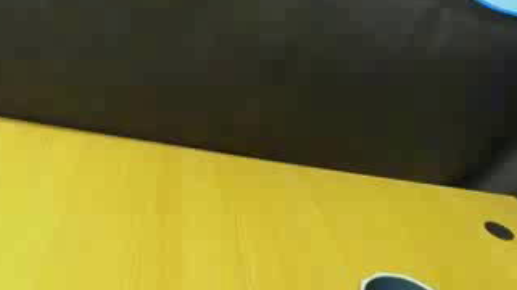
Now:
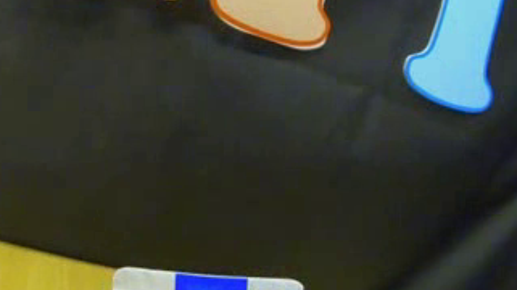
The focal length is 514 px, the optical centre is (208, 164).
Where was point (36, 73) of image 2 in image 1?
[178, 9]
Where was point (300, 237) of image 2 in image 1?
[395, 127]
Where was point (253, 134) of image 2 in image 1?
[350, 44]
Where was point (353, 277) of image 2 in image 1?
[443, 160]
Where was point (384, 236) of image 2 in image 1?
[464, 125]
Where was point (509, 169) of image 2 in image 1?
out of view
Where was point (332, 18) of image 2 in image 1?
out of view
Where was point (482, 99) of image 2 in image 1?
out of view
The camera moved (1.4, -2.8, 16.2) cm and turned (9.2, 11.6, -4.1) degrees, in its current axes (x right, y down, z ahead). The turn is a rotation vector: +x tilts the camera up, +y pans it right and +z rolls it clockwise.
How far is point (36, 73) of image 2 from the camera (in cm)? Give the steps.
Same point in image 1: (178, 9)
Lens distortion: too large to triangulate
Depth by eye: about 47.9 cm
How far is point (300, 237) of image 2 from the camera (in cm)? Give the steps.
Same point in image 1: (395, 127)
Lens distortion: too large to triangulate
Depth by eye: about 62.9 cm
